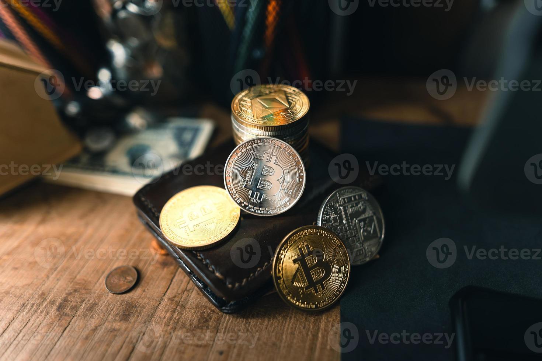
Is the breadth of the gold bitcoin coin at [311, 268] smaller than 0.027 m? (yes/no) -> No
the silver bitcoin coin at [265, 176] how wide
Tell me briefly. -> Something like 0.040 m.
The brown leather wallet at [252, 234] and the dark silver coin at [354, 222]: distance? Tell me briefly. -> They're about 0.051 m apart.
Please tell me how long the dark silver coin at [354, 222] is. Tell me briefly. -> close to 0.037 m
How long is the brown leather wallet in actual size? Tell me briefly. -> Best guess, 0.105 m.
